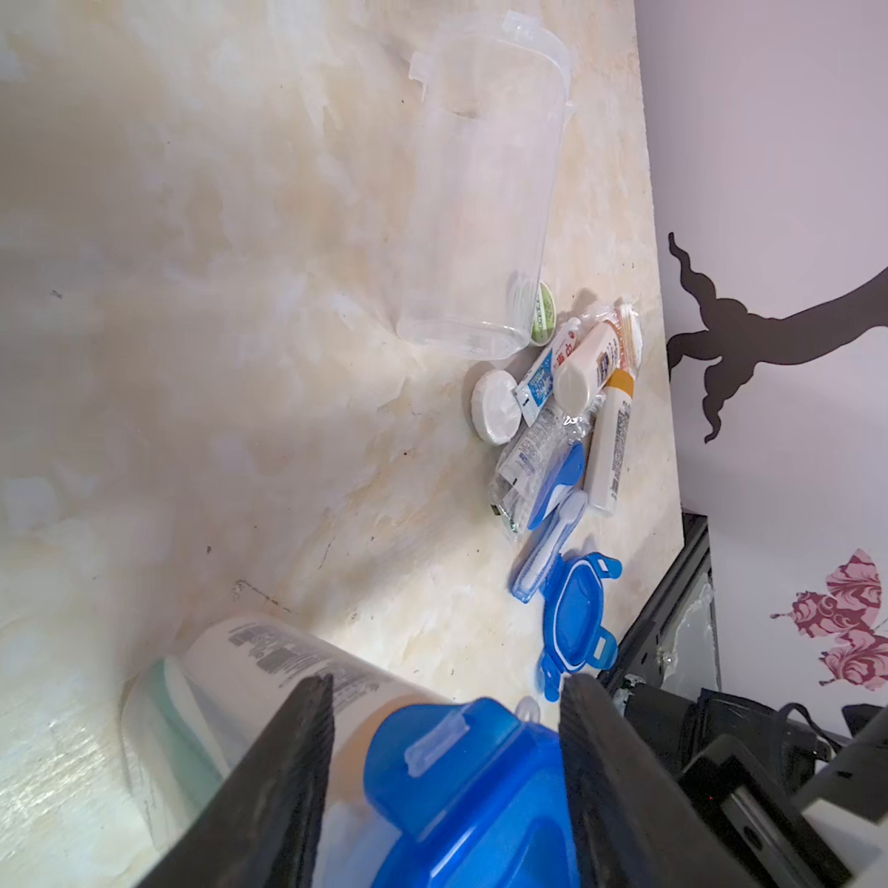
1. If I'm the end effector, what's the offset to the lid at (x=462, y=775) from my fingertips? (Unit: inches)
Right by 0.2 inches / down by 0.5 inches / back by 0.2 inches
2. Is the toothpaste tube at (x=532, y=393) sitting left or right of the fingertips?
Right
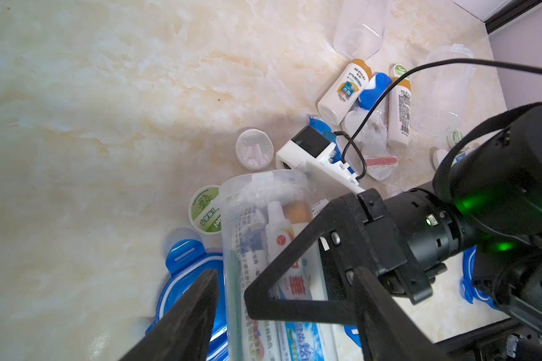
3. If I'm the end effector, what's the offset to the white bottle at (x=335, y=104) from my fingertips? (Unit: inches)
Right by 2.8 inches / up by 0.7 inches / forward by 9.3 inches
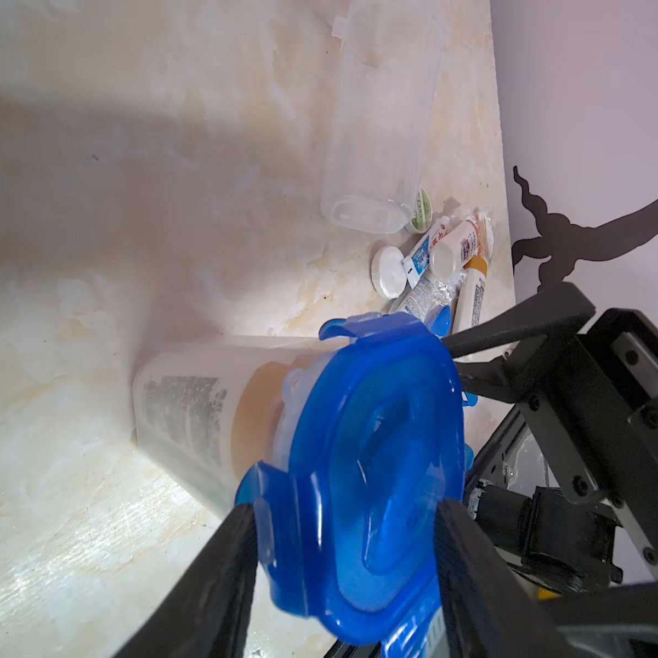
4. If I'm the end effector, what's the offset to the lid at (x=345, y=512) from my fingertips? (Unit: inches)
Right by 0.0 inches / up by 0.1 inches / forward by 0.1 inches
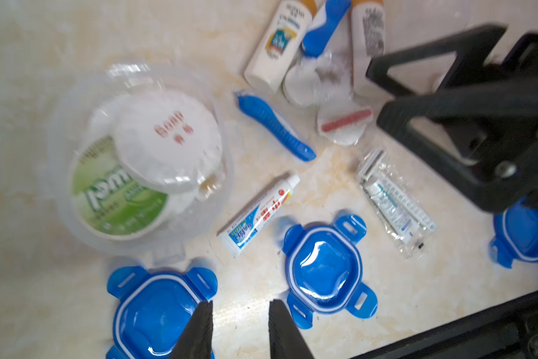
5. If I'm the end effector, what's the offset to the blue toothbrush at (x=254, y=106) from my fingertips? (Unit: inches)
Right by 0.7 inches / up by 2.2 inches / forward by 7.5 inches
